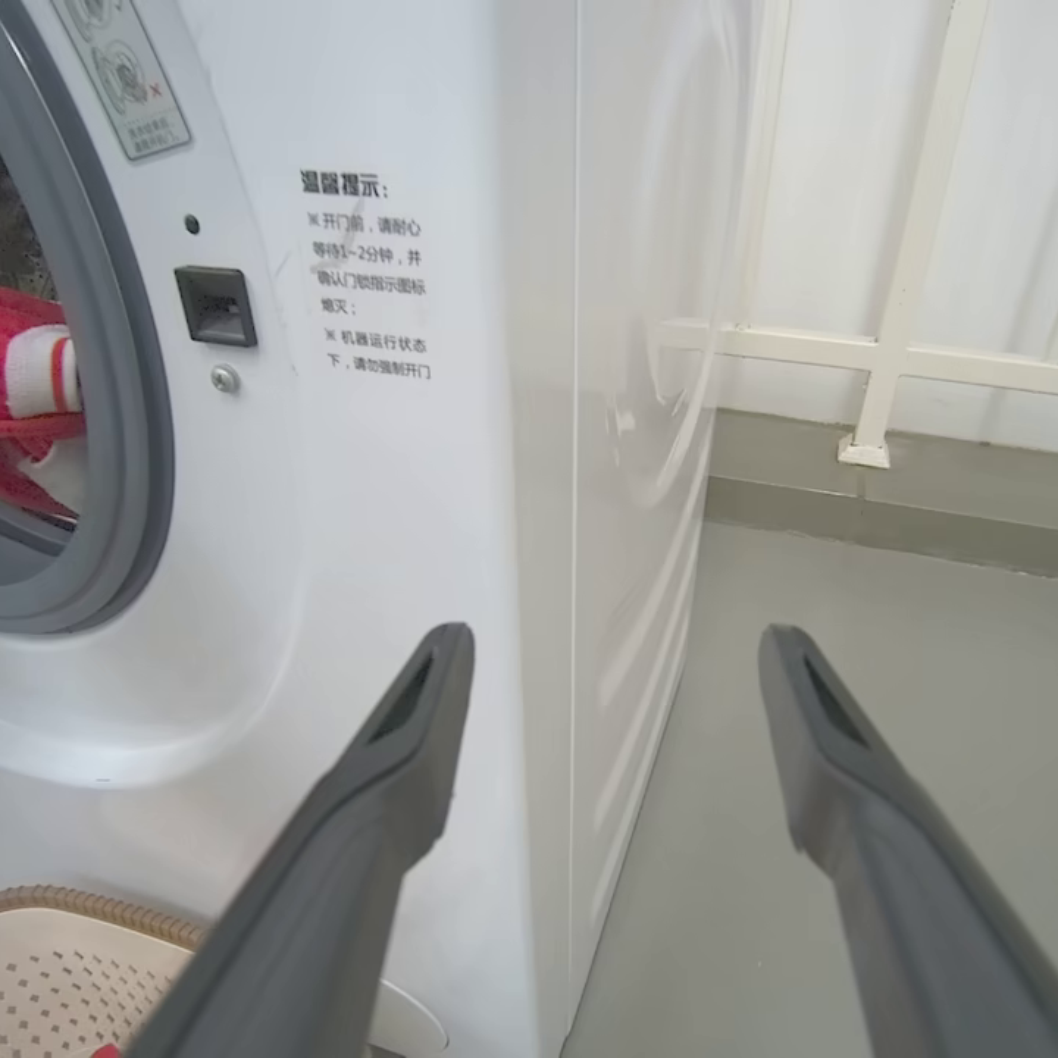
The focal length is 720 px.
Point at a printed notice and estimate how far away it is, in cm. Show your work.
Pixel: (368, 276)
Edge pixels: (360, 172), (376, 374)
Apparent span = sqrt((376 - 360)**2 + (374 - 172)**2) = 203 px
True span ~ 4.5 cm
Distance = focal length * true span / apparent span = 720 * 4.5 / 203 = 16.0 cm
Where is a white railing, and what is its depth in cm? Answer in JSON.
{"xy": [883, 354], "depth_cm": 87.9}
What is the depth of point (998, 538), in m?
0.884
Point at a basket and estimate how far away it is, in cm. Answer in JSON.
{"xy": [36, 974], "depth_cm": 37.5}
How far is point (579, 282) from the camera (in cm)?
20.1
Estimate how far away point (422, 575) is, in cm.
20.9
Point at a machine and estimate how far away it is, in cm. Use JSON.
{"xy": [368, 210], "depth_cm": 15.9}
